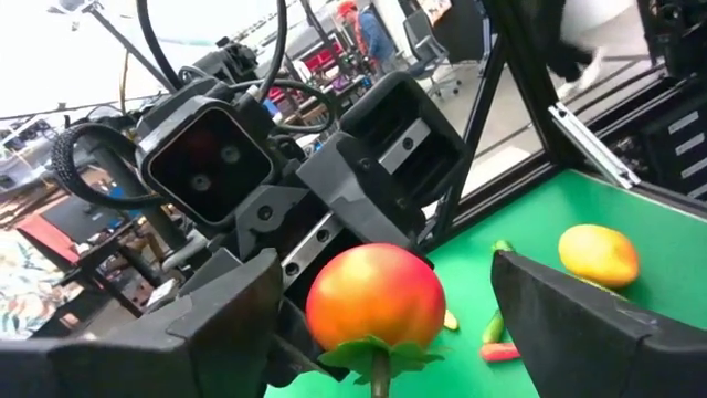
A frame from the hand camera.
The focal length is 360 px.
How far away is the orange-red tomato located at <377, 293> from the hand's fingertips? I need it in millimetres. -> 29
